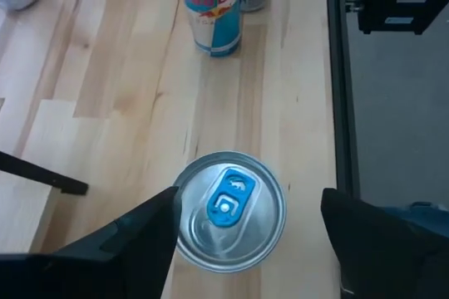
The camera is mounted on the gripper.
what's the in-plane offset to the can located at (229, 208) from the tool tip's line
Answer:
left by 0.009 meters, down by 0.005 meters
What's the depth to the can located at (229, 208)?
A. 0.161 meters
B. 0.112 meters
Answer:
B
